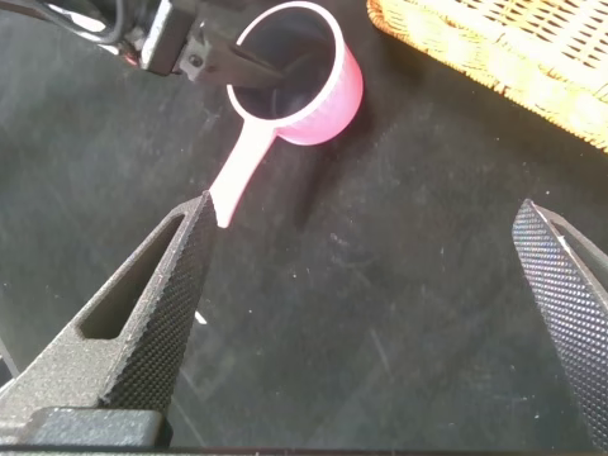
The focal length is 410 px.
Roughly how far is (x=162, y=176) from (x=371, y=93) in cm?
20.3

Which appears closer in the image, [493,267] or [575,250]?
[575,250]

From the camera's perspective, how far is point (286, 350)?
30.2 cm

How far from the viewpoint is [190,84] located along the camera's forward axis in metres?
0.39

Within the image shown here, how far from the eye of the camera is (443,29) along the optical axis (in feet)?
0.78

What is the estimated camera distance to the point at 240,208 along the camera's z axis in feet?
1.12

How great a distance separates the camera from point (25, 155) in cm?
47.9

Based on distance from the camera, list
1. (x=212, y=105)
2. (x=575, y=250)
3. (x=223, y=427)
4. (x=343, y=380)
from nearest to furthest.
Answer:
1. (x=575, y=250)
2. (x=343, y=380)
3. (x=223, y=427)
4. (x=212, y=105)

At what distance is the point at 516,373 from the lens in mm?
232

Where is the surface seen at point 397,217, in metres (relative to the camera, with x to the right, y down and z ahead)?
(0.064, -0.007, 0.280)

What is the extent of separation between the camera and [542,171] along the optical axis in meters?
0.24

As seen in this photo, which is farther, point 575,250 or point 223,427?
point 223,427

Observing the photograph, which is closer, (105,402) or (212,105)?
(105,402)

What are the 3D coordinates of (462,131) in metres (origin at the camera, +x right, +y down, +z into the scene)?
(0.106, -0.065, 0.268)

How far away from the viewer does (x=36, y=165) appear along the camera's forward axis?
1.537 feet

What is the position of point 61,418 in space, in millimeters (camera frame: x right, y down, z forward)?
(-40, 31, 70)

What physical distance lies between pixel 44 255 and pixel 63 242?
3.1cm

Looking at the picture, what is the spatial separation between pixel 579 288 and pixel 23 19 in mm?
645

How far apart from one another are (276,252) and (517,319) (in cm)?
17.3

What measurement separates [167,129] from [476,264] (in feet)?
0.96

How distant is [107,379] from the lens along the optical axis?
0.250 ft

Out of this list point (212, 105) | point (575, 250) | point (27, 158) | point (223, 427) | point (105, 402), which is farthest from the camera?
point (27, 158)

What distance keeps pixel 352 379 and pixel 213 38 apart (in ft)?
0.77
